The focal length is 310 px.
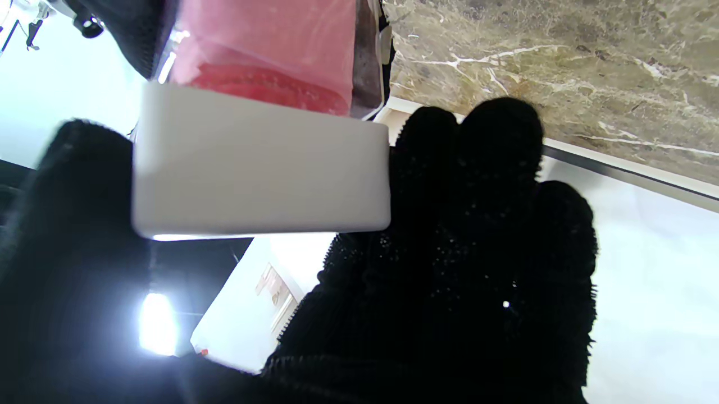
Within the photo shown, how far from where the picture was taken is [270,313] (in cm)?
97.1

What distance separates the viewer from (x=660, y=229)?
0.435m

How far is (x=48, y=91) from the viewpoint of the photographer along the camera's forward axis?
268.2 centimetres

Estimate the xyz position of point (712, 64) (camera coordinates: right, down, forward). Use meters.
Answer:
(0.260, -0.106, 0.221)

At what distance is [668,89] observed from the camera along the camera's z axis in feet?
0.880

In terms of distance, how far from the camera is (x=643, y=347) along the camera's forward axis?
0.396 meters

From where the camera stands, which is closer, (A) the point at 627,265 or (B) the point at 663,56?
(B) the point at 663,56

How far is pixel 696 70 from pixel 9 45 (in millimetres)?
3973

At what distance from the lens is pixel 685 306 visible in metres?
0.387

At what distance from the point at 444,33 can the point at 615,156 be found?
0.299m

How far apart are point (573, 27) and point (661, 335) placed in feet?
1.318

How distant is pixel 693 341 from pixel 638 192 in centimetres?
21.5

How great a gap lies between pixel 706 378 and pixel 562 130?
0.349 meters

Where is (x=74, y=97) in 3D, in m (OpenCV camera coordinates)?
(-2.652, -1.005, 2.772)

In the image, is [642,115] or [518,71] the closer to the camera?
[642,115]

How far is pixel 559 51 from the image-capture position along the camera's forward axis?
11.95 inches

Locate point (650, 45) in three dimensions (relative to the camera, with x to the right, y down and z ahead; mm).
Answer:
(228, -128, 238)

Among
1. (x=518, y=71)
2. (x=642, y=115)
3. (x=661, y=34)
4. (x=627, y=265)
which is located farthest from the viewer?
(x=627, y=265)

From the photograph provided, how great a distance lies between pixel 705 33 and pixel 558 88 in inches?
6.27

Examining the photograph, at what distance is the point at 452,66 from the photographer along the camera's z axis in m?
0.456

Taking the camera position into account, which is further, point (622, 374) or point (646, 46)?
point (622, 374)

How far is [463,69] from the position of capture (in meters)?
0.446

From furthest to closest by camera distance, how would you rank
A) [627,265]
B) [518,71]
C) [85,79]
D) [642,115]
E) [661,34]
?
1. [85,79]
2. [627,265]
3. [518,71]
4. [642,115]
5. [661,34]
